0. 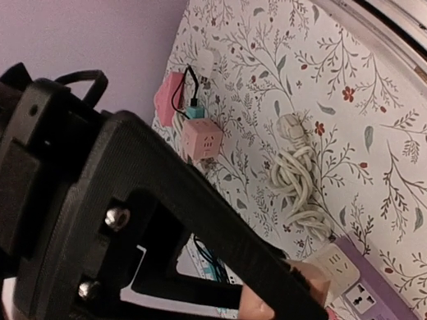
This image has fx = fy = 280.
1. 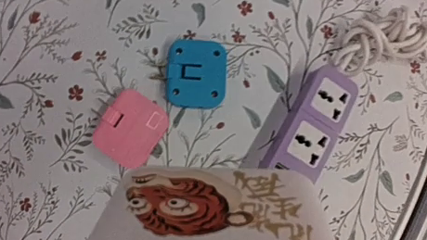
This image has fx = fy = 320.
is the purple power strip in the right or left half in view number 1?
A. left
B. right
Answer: B
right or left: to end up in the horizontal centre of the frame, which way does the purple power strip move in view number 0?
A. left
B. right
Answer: A
